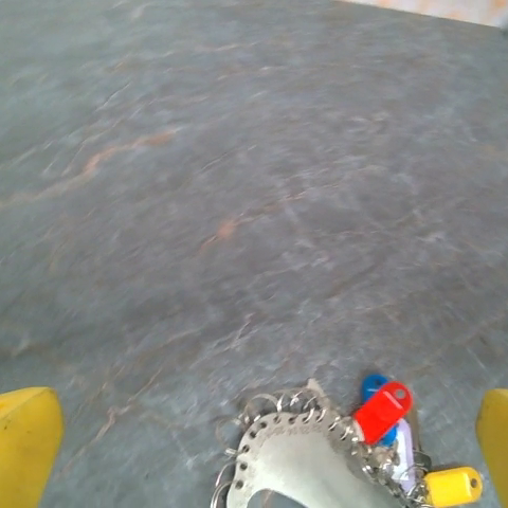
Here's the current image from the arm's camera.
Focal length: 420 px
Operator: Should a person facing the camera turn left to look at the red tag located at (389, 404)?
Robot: yes
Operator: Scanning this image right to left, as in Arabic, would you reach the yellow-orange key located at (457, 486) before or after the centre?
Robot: before
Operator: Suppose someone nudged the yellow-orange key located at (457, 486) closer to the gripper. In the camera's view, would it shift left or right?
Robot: left
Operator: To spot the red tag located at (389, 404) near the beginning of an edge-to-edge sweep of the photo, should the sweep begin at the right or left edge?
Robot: right
